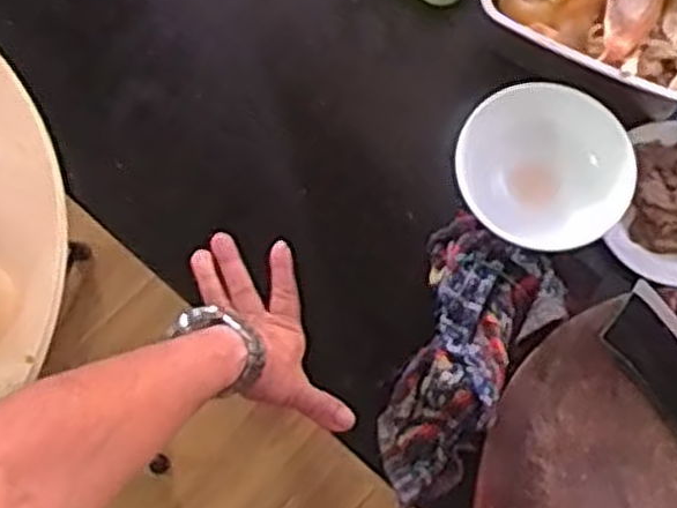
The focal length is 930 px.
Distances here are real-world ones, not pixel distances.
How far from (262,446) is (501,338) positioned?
70.8 cm

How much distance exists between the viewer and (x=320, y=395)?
731 mm

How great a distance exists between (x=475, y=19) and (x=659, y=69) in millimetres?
170

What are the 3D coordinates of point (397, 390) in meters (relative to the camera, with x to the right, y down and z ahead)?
(0.048, 0.108, 0.741)

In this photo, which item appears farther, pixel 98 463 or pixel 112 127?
pixel 112 127

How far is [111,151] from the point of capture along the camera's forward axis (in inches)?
32.04

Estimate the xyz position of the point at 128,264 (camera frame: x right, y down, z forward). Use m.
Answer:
(-0.314, 0.015, 1.423)

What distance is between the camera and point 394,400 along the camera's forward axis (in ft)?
2.426

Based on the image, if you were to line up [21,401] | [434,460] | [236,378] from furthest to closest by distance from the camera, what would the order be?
[434,460], [236,378], [21,401]

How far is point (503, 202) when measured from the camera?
757mm

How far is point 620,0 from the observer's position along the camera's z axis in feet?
2.529

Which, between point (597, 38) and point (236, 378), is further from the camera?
point (597, 38)

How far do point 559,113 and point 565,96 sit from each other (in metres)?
0.015

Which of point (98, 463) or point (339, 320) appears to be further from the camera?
point (339, 320)

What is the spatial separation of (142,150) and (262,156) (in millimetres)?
105

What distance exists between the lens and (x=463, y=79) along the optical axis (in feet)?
2.692

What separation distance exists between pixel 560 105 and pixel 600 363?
0.212 meters

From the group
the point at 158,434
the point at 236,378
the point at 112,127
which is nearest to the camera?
the point at 158,434

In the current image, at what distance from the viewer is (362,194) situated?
0.804m

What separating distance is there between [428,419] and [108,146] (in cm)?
36.0

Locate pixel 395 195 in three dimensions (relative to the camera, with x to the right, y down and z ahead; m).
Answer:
(0.050, -0.051, 0.802)

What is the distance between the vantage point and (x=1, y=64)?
2.640 feet

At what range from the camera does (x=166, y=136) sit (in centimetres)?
82.1
